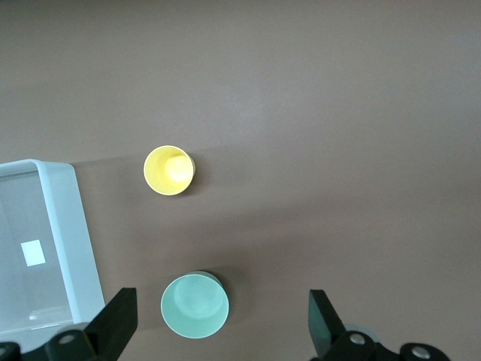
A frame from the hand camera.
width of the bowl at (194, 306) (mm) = 118
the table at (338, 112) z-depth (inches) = 20.2
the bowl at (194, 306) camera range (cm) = 55.1
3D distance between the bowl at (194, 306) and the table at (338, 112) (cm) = 44.5
